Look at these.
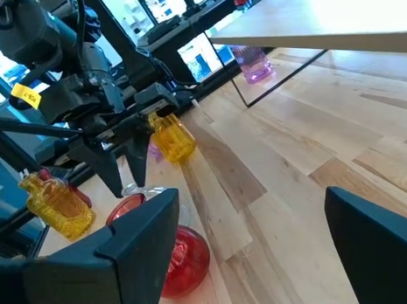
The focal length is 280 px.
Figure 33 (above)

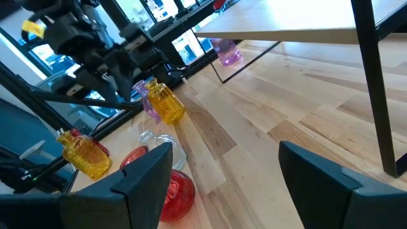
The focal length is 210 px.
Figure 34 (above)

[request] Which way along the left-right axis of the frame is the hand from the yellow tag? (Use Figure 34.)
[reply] Right.
